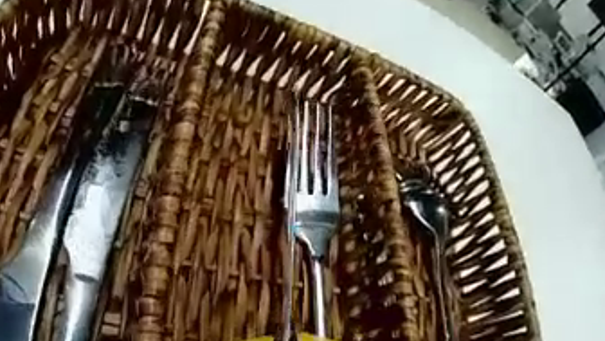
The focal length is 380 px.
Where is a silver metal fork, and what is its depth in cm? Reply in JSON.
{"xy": [317, 177], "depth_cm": 17.7}
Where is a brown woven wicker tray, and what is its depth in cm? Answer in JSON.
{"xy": [193, 285], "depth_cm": 13.3}
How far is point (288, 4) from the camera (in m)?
0.297
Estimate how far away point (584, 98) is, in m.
2.964
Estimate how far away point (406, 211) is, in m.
0.198
